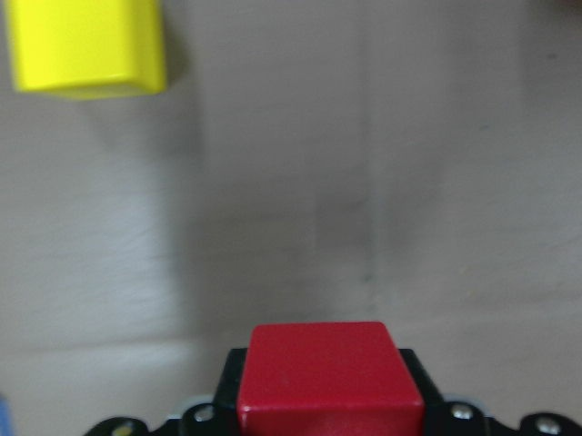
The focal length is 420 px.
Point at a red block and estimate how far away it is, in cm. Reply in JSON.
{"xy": [322, 379], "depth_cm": 11.5}
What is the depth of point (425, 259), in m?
0.242
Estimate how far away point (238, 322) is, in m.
0.250
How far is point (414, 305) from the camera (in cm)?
24.7
